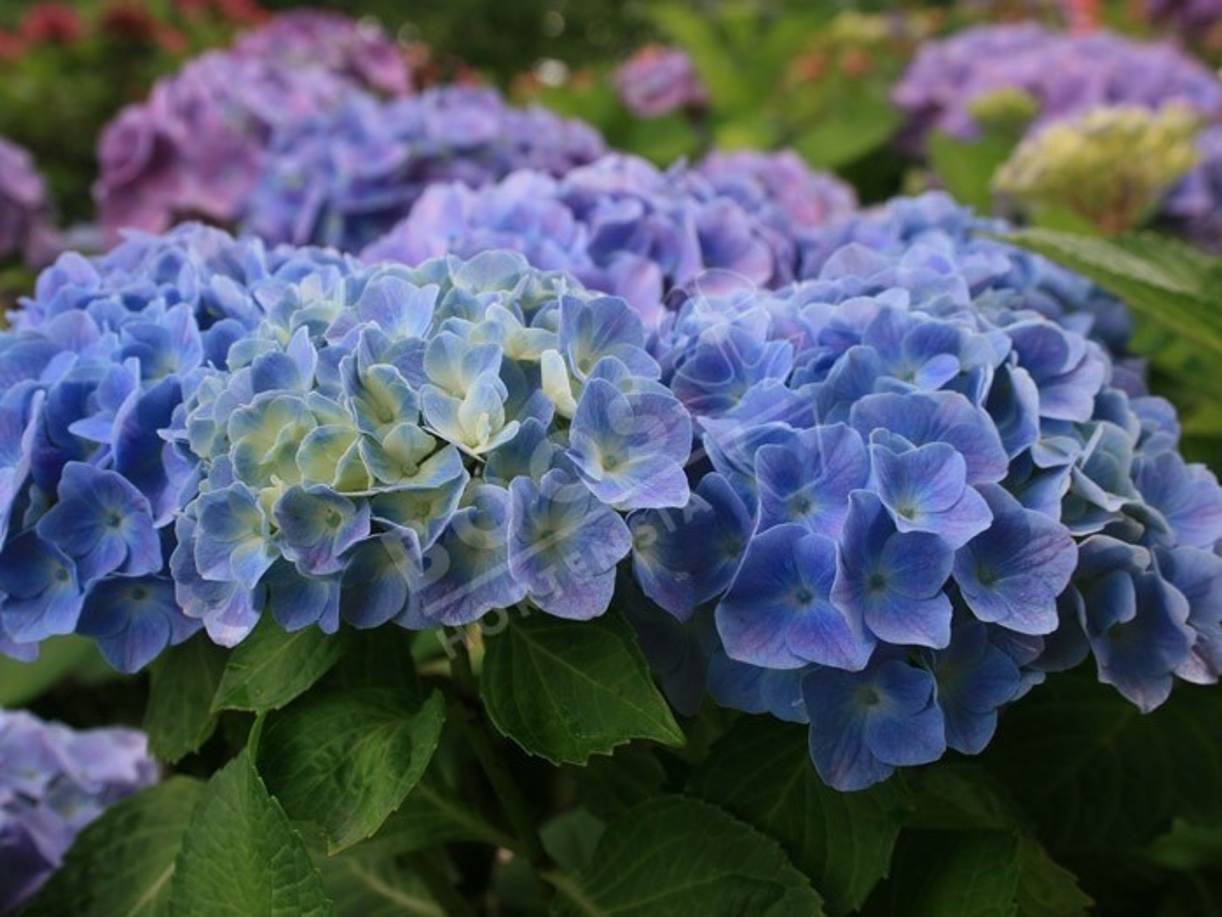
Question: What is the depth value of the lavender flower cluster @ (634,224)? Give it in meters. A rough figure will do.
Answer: It's roughly 0.71 m from the lens.

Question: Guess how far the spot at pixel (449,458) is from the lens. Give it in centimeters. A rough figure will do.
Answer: 52 cm from the camera.

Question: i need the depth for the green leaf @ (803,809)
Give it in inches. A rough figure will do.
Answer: 23 in.

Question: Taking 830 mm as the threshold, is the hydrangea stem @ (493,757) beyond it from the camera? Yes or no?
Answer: no

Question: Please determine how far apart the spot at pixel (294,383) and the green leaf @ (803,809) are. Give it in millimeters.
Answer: 182 mm or so.

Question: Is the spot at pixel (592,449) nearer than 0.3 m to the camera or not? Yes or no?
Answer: no

